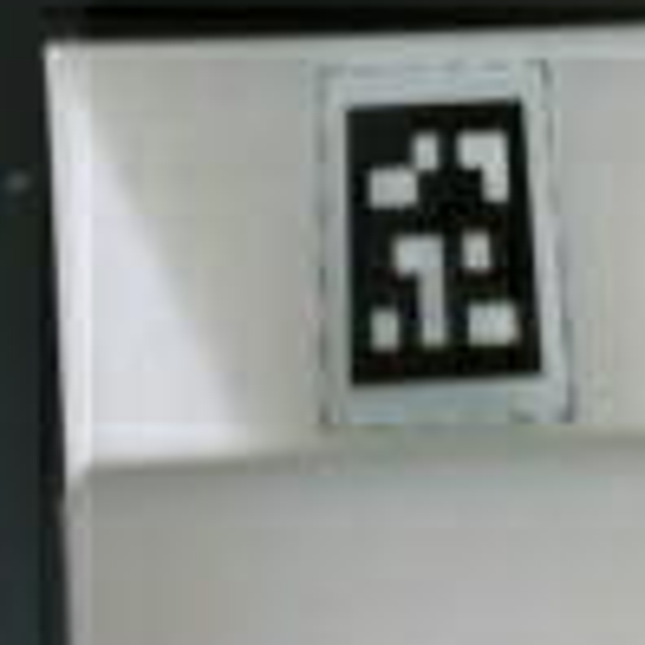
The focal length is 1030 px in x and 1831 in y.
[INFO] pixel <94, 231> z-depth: 11.6 centimeters
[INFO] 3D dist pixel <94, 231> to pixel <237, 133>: 1.7 centimeters
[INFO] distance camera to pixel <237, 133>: 11.4 centimeters
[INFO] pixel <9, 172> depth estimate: 13.0 centimeters
